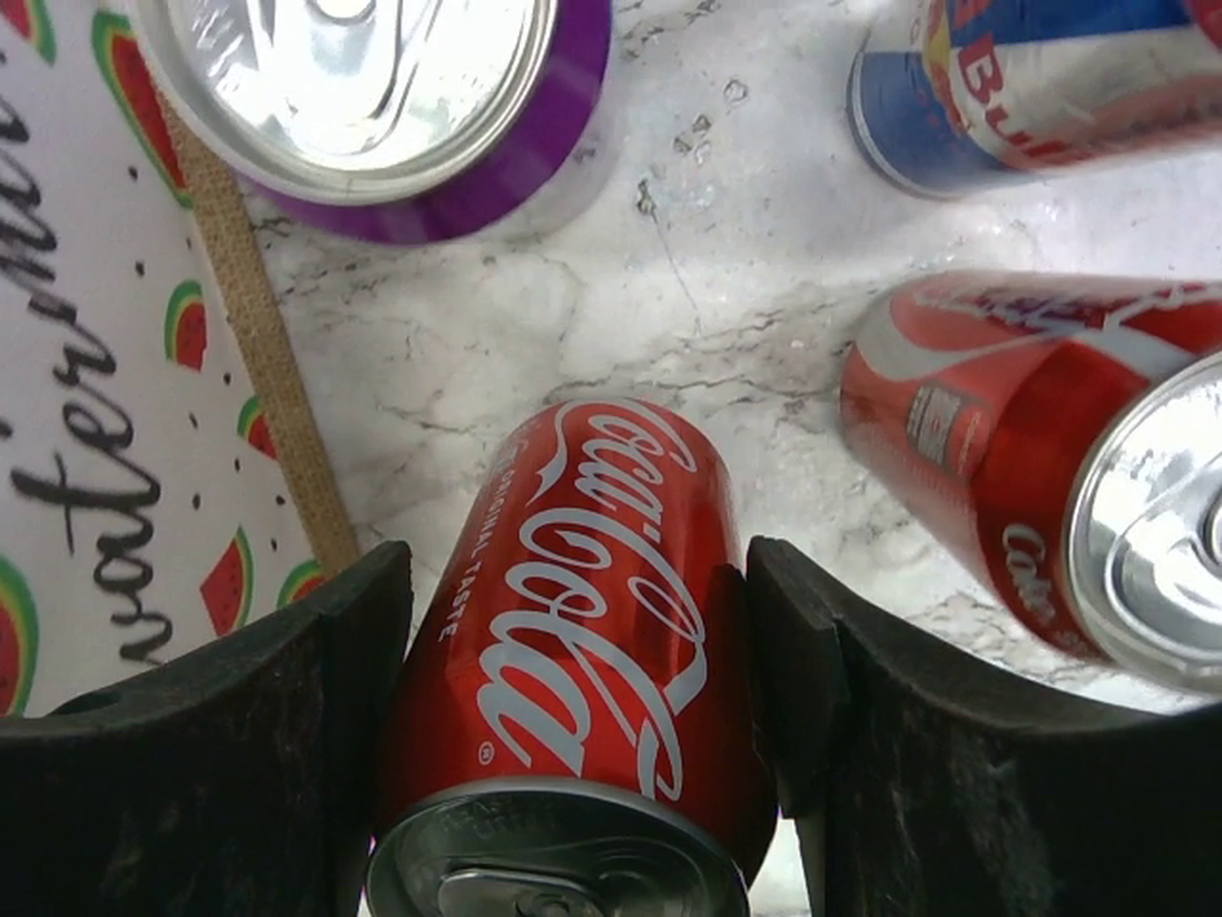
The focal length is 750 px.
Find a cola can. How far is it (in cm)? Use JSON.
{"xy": [575, 765], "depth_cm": 9.3}
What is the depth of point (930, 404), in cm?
14.5
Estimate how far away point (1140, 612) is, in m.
0.11
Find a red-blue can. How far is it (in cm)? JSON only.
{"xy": [974, 94], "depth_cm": 12.4}
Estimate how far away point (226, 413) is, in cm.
19.7
